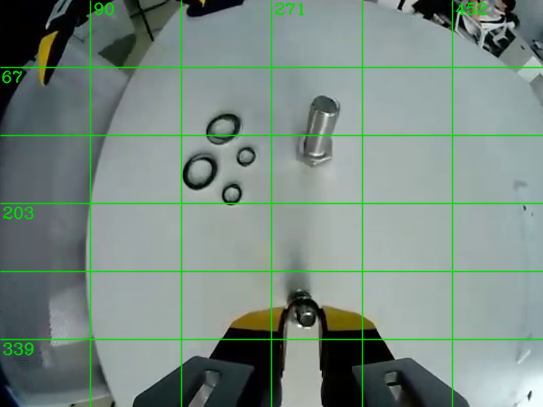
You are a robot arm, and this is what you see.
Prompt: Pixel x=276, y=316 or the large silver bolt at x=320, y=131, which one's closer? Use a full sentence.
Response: Looking at the large silver bolt at x=320, y=131 and pixel x=276, y=316, what sits nearer the lens is pixel x=276, y=316.

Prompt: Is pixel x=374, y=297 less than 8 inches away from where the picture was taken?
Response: yes

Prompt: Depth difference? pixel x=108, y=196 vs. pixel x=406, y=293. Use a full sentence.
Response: In this image, pixel x=108, y=196 is behind pixel x=406, y=293 by roughly 1.6 inches.

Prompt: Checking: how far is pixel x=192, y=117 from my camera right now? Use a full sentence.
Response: From where the picture was taken, pixel x=192, y=117 is about 8.3 inches away.

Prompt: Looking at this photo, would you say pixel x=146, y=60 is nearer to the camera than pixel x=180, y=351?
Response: no

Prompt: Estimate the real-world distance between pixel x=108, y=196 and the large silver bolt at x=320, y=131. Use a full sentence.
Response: The estimated distance from the large silver bolt at x=320, y=131 to pixel x=108, y=196 is 8.7 inches.

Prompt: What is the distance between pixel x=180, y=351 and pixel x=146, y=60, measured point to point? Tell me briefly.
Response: The Euclidean distance from pixel x=180, y=351 to pixel x=146, y=60 measures 15.3 inches.

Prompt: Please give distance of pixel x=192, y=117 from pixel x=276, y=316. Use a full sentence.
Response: The actual distance between pixel x=192, y=117 and pixel x=276, y=316 is close to 8.0 inches.

